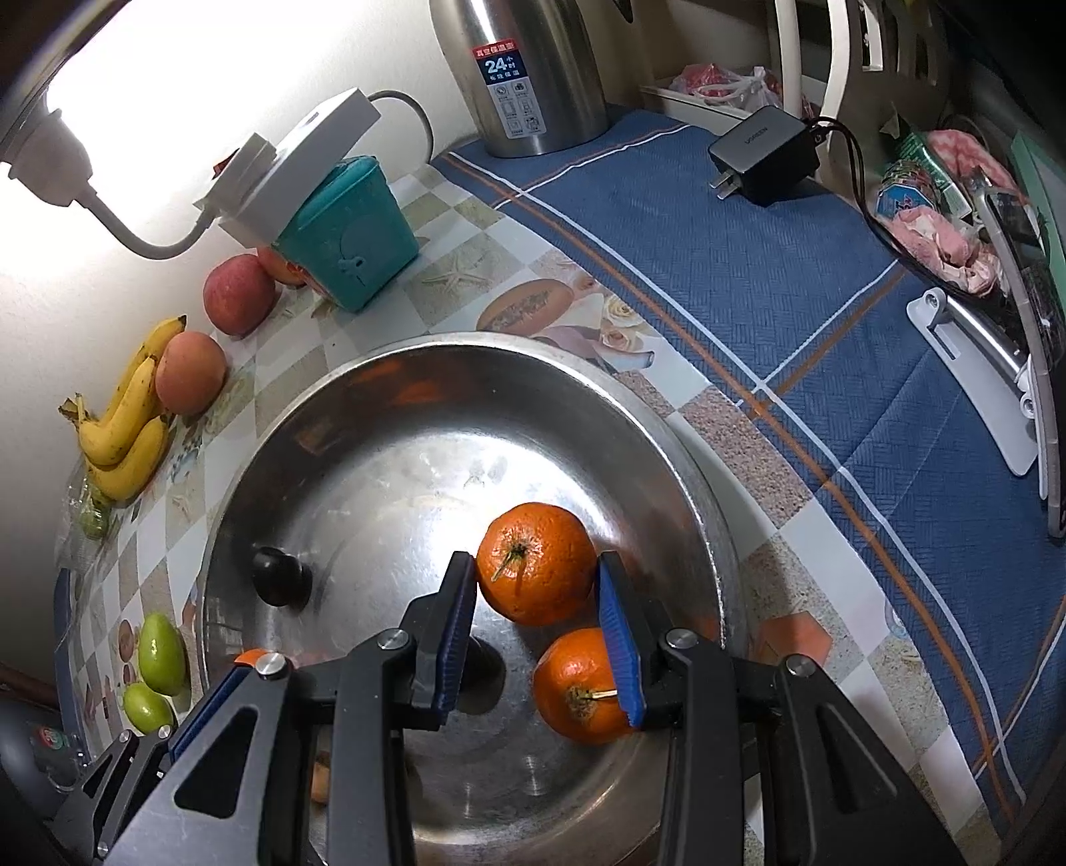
**To shove the teal box seen at (350, 236) toward the middle of the image, which side of it do you press on, right or left?**
left

**Would turning the camera to the left make the teal box seen at (350, 236) drift toward the edge of the frame?**
no

